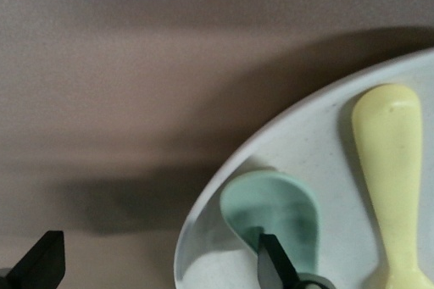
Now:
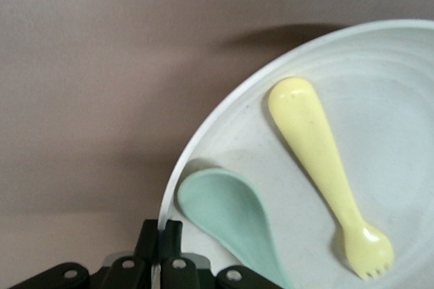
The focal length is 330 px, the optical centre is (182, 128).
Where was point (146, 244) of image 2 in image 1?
on the gripper
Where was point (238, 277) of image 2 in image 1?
on the gripper
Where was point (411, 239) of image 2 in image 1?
out of view
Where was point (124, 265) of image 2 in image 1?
on the gripper
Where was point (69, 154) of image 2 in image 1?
[43, 50]
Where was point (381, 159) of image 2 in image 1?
out of view
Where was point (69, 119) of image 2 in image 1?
out of view
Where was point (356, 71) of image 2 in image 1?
out of view
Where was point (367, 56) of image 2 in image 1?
out of view
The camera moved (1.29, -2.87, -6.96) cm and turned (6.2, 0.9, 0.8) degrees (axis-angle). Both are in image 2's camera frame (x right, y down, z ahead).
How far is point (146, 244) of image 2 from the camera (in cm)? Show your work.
In image 1: it moves with the camera, so can't triangulate
Estimated depth ≈ 13.7 cm
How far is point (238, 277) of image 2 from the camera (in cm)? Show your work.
In image 1: it moves with the camera, so can't triangulate
Estimated depth ≈ 11.0 cm
